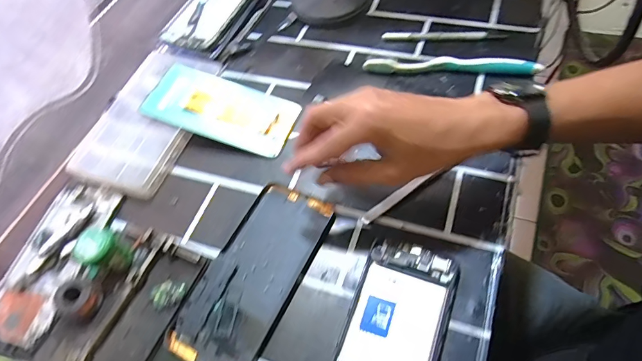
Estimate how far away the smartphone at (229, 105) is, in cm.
43.8
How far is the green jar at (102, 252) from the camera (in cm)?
35.0
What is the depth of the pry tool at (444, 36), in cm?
48.4
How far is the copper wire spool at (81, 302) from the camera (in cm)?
34.2
